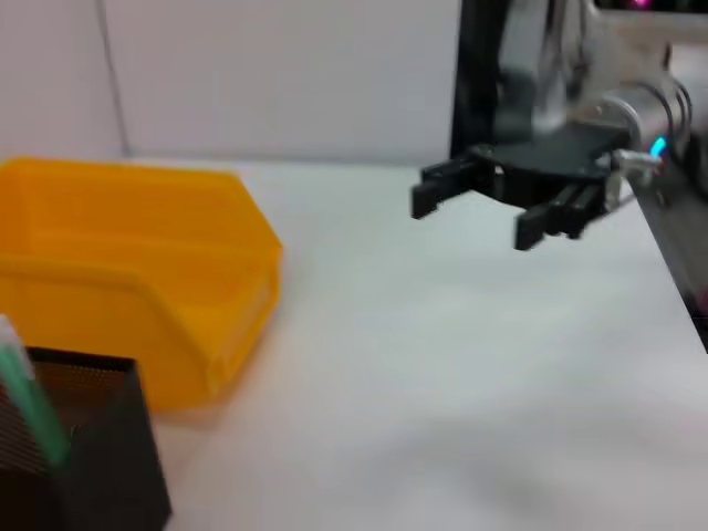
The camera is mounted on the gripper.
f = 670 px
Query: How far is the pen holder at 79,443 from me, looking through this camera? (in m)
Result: Depth: 0.277 meters.
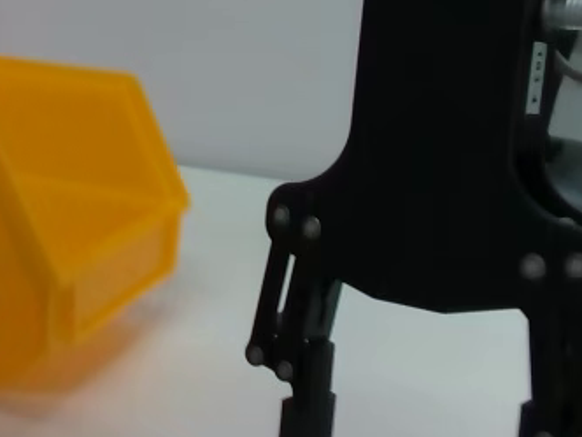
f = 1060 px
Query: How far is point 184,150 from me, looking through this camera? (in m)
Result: Depth: 0.866 meters.
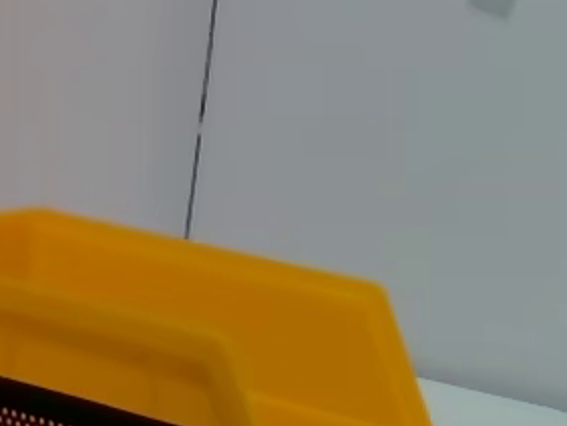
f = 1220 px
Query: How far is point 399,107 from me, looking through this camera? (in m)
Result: Depth: 0.839 meters.
